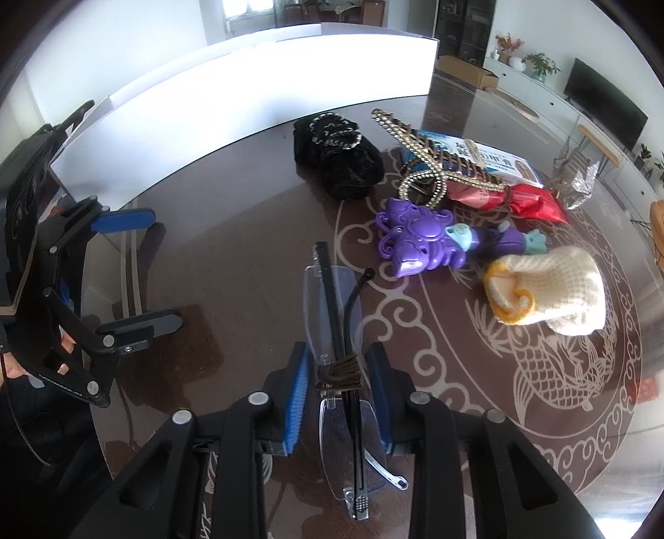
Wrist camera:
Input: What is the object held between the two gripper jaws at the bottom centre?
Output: It is a pair of glasses with clear lenses and dark arms.
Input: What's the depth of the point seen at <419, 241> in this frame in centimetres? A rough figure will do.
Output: 14
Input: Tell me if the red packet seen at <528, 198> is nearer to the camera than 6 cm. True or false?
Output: False
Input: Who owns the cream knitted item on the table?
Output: I can't tell from the photo who owns it.
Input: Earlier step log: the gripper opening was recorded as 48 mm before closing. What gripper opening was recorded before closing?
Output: 48 mm
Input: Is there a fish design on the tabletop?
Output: Yes, a fish is drawn on the tabletop within a round decorative pattern.
